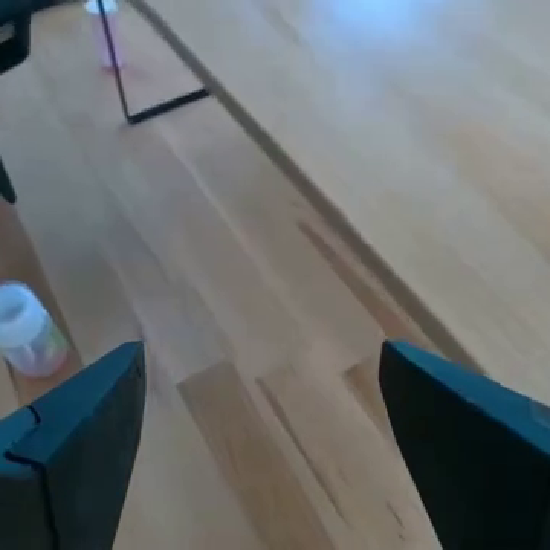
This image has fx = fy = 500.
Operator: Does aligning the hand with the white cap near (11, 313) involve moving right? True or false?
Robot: false
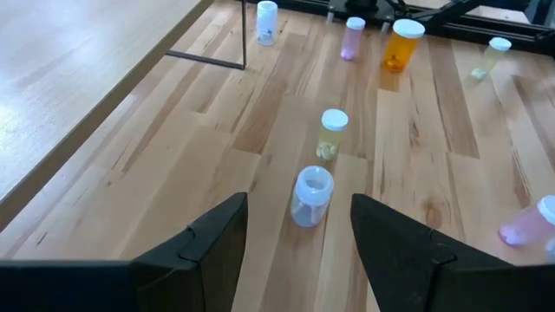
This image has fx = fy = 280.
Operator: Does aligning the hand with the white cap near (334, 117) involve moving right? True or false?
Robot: true
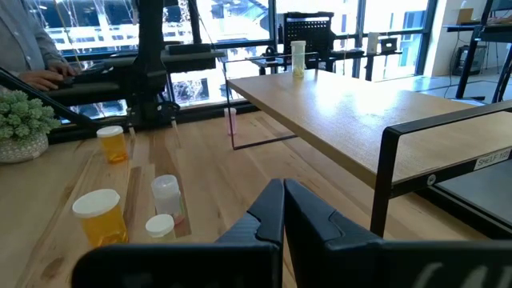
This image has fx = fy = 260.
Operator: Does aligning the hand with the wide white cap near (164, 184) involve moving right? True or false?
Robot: false
